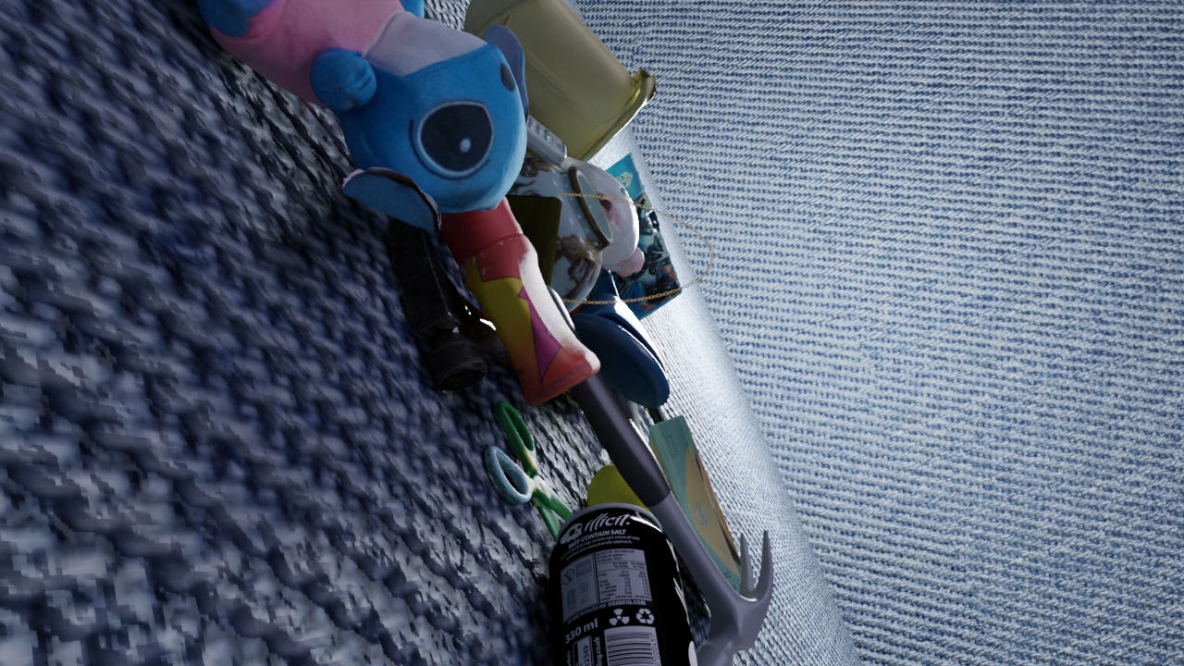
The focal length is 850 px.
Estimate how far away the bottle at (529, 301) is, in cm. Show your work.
Edges: (469, 211), (565, 392)
True span ≈ 12.8 cm
Apparent span = √((565 − 469)² + (392 − 211)²) = 205 px
Distance = focal length × true span / apparent span = 850 × 12.8 / 205 = 53.1 cm
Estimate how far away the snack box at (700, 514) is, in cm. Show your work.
Edges: (660, 421), (740, 590)
True span ≈ 19.2 cm
Apparent span = √((740 − 660)² + (590 − 421)²) = 187 px
Distance = focal length × true span / apparent span = 850 × 19.2 / 187 = 87.3 cm
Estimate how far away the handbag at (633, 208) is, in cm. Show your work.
Edges: (574, 192), (646, 303)
True span ≈ 9.9 cm
Apparent span = √((646 − 574)² + (303 − 192)²) = 132 px
Distance = focal length × true span / apparent span = 850 × 9.9 / 132 = 63.8 cm
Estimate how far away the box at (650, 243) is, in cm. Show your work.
Edges: (609, 167), (656, 309)
True span ≈ 19.4 cm
Apparent span = √((656 − 609)² + (309 − 167)²) = 150 px
Distance = focal length × true span / apparent span = 850 × 19.4 / 150 = 109.9 cm
